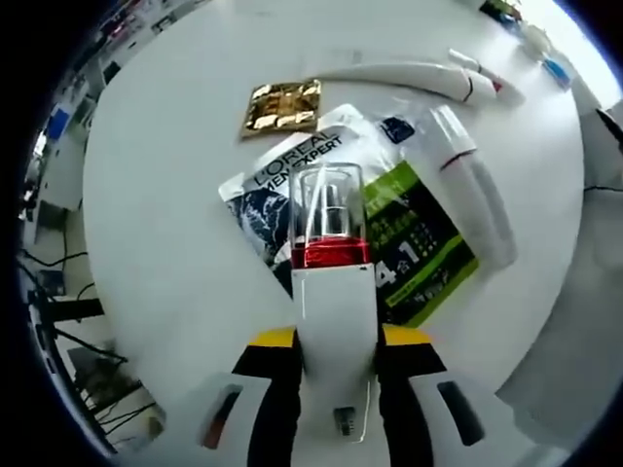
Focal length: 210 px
Answer this for the image: the surface at (229, 393) closer to the camera than the surface at (216, 167)? True or false?
Answer:
true
Answer this for the image: the surface at (220, 152) closer to the camera than the surface at (353, 407)? True or false?
Answer:
false
please estimate depth for the surface at (442, 205)
Answer:
roughly 13.4 cm
Please give distance of the surface at (192, 246) from the surface at (442, 205).
Answer:
roughly 19.1 cm
Could you estimate how far the surface at (328, 130) is from the camera?
Answer:
roughly 13.8 cm
How far is the surface at (328, 130) away from the surface at (220, 152)?
Answer:
roughly 8.9 cm
depth of the surface at (192, 246)
Answer:
roughly 13.2 cm
